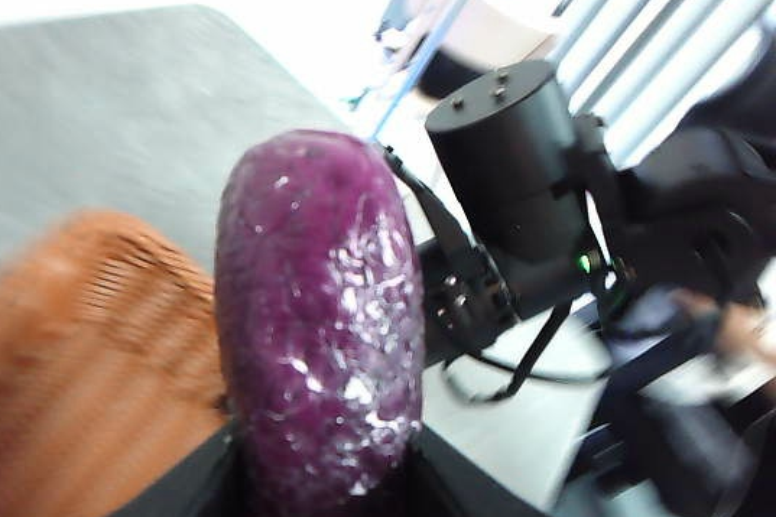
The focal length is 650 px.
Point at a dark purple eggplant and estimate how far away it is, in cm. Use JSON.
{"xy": [322, 319], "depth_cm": 10.1}
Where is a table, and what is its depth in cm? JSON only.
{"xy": [38, 146], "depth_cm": 63.8}
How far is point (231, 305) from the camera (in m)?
0.10
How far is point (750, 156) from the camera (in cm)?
30.9
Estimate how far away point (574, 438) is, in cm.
75.0
